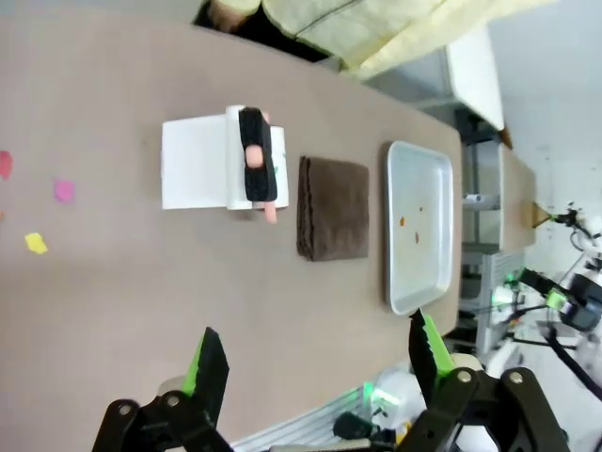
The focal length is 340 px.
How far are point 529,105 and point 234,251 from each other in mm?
4305

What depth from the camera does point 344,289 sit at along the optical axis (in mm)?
603

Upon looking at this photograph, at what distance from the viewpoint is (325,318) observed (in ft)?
1.88

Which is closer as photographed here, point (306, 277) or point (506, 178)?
point (306, 277)

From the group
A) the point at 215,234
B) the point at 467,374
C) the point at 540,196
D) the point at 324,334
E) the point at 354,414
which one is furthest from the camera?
the point at 540,196

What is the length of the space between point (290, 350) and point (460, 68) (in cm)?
109.7

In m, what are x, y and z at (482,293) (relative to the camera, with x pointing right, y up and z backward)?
(1.064, -0.303, -1.875)

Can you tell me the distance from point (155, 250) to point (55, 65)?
25.0 cm

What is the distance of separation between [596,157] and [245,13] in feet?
12.97

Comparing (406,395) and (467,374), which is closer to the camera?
(467,374)

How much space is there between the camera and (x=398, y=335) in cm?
74.7

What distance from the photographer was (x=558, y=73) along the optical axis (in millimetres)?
2645

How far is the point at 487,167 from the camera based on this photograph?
12.088 ft

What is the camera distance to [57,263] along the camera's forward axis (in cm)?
29.0

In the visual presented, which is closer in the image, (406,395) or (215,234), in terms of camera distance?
(215,234)

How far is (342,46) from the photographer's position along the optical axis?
579 mm

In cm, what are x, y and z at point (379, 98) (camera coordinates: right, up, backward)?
(15.0, 30.2, -65.3)

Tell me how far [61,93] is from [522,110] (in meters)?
4.46

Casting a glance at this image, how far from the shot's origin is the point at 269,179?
0.29m

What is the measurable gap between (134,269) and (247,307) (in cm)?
17.0

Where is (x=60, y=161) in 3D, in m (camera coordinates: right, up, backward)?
(-0.259, 0.086, -0.283)

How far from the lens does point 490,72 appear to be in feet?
4.24

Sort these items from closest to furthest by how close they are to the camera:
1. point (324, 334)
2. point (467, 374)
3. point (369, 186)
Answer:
1. point (467, 374)
2. point (324, 334)
3. point (369, 186)
